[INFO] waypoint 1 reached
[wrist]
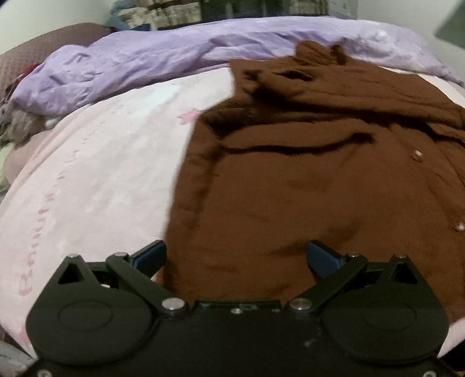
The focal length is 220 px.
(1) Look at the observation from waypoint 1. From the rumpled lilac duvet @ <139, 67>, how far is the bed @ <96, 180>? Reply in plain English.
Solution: About 0.408 meters, straight-line.
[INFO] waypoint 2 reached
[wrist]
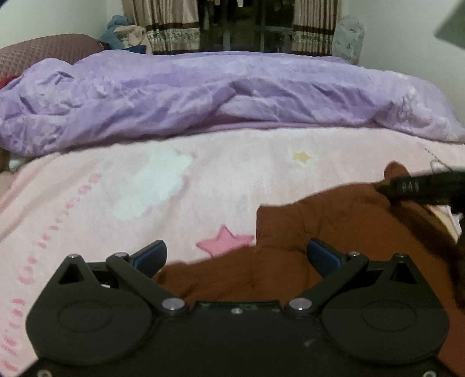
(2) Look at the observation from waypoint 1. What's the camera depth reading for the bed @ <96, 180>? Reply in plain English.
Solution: Roughly 0.261 meters.
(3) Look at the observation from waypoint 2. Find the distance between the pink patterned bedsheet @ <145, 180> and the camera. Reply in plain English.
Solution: The pink patterned bedsheet @ <145, 180> sits about 0.279 meters away.
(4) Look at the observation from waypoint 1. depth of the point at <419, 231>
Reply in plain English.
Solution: Somewhere near 0.126 meters.
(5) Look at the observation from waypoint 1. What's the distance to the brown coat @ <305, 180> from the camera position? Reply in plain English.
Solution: It's 0.189 meters away.
